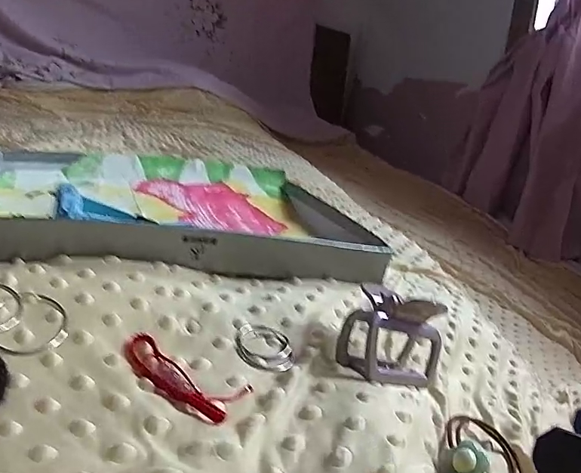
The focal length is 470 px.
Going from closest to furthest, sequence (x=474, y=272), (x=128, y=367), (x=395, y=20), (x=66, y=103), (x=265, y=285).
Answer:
1. (x=128, y=367)
2. (x=265, y=285)
3. (x=474, y=272)
4. (x=66, y=103)
5. (x=395, y=20)

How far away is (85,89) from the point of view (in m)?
1.279

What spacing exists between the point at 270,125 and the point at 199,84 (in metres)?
0.277

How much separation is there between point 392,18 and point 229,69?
70.8 cm

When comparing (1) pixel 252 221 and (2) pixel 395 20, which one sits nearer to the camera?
(1) pixel 252 221

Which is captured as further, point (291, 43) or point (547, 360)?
point (291, 43)

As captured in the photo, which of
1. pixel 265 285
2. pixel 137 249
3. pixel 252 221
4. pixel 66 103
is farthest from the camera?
pixel 66 103

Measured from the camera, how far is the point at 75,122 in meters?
0.937

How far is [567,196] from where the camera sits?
38.39 inches

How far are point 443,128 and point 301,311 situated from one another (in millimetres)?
1375

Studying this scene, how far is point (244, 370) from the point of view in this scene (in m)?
0.220

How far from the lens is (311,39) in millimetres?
1872

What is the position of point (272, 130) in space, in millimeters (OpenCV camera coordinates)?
(-50, -364, 1562)

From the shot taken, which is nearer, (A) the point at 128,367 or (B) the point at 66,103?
(A) the point at 128,367

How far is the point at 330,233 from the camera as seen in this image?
471mm

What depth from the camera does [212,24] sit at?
1694 mm

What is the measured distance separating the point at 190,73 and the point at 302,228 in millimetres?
1127

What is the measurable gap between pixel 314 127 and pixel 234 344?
1531 mm

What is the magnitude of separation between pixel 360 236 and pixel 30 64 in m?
1.291

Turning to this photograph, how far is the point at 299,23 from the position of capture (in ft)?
6.035

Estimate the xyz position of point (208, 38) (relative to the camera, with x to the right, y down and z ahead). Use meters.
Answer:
(-0.278, -0.791, 1.697)

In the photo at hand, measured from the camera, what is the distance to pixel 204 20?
1.678m

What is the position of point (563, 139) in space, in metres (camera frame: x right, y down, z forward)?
(0.650, -0.275, 0.966)
